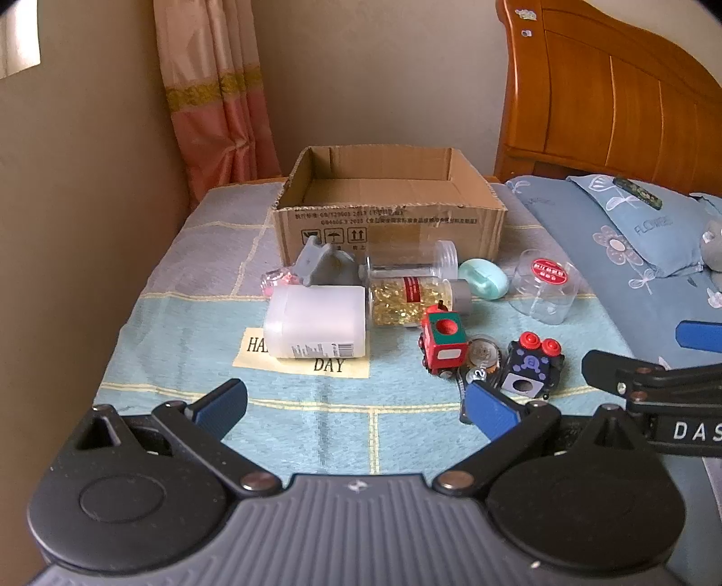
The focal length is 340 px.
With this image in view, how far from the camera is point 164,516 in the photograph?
0.04 m

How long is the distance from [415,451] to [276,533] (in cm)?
20.2

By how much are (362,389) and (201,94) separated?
69.7 centimetres

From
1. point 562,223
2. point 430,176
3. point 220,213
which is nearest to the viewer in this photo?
point 220,213

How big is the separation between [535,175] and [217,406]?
40.45 inches

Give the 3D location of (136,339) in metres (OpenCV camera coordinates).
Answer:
(-0.237, 0.039, 0.304)

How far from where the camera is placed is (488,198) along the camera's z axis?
0.38m

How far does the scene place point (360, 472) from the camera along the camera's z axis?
21.5 centimetres

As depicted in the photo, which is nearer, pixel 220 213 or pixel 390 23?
pixel 220 213

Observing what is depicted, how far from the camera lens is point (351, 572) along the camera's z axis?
1.47 inches

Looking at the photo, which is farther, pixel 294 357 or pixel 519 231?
pixel 519 231

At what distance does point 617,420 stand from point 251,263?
39.1cm

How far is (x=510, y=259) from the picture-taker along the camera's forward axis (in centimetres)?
39.3

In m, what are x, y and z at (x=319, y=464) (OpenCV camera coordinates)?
(-0.027, 0.115, 0.219)

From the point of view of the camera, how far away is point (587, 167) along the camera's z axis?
0.80m

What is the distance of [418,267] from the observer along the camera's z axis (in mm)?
376

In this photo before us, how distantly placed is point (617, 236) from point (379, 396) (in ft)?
2.48

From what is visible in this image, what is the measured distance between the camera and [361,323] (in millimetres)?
270

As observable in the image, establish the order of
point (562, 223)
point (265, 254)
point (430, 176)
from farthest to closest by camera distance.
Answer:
point (562, 223) → point (430, 176) → point (265, 254)

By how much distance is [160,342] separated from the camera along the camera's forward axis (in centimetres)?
30.2

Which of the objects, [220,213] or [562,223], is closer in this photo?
[220,213]

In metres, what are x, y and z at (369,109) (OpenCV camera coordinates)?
(0.037, -0.601, 0.921)

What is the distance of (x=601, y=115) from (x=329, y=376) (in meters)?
1.08
